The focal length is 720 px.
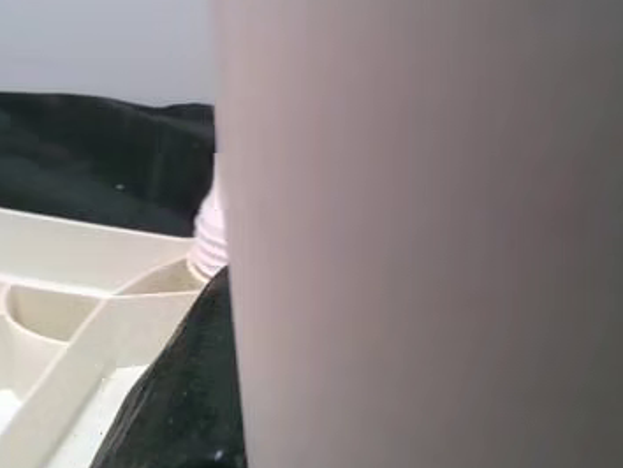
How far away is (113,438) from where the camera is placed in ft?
0.227

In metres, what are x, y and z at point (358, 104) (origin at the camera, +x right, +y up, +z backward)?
(0.003, 0.009, -0.051)

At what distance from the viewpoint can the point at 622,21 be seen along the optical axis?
4.4 centimetres

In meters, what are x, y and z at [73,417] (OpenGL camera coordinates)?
(-0.084, -0.065, -0.271)

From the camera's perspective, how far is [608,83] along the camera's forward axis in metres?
0.045

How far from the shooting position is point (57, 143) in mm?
517

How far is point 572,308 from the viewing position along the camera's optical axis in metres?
0.053

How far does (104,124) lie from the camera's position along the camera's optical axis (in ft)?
1.679

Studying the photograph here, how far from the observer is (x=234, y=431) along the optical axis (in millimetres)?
66

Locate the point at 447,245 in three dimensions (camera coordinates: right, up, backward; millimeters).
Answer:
(10, -1, -53)

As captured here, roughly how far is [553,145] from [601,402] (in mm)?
22

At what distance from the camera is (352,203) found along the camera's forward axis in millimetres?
55

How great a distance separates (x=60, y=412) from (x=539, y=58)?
0.256 m

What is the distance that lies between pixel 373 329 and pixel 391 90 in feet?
0.065

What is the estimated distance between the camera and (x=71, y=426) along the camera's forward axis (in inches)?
10.55
